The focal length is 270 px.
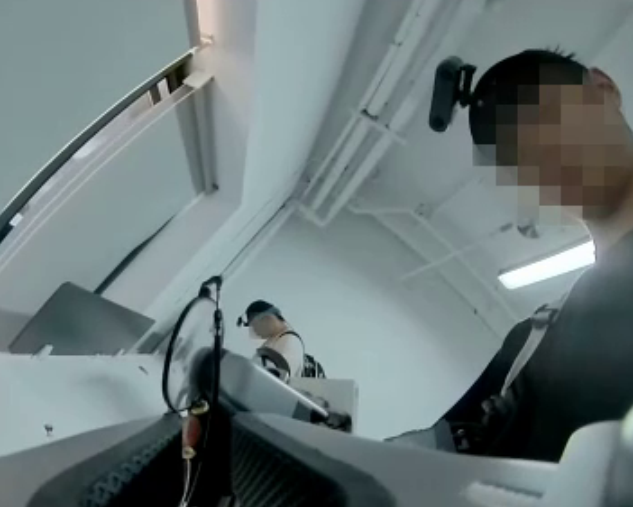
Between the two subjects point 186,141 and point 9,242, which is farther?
point 186,141

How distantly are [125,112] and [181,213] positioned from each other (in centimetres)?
71.2

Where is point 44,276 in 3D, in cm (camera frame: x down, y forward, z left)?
(5.6, 60.7, 89.6)

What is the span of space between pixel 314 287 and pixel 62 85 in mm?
2627

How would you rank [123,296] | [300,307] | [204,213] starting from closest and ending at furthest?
[123,296]
[204,213]
[300,307]

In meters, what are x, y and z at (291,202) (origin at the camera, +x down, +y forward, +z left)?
(-0.534, 2.925, 0.251)

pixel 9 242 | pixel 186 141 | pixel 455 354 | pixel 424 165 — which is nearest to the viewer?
pixel 9 242

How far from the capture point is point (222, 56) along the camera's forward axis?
72.2 centimetres

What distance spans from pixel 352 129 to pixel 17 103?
1938mm

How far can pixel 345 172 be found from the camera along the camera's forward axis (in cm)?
243.9

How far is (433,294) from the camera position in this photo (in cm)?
324.3

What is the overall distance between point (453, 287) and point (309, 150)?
2273mm

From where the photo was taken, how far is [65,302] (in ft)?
1.499

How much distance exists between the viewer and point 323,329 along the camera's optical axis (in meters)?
2.748

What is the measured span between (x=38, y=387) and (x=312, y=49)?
1455mm

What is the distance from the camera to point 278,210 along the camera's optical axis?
9.371 ft

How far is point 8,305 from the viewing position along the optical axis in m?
0.486

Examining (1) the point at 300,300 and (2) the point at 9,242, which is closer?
(2) the point at 9,242

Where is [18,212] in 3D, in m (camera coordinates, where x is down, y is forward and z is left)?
(-0.156, 0.464, 0.806)

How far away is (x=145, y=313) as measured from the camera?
116.1cm

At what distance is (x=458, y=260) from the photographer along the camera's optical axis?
2.995 meters

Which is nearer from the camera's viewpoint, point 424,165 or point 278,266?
point 424,165

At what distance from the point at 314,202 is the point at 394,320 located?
147.8cm
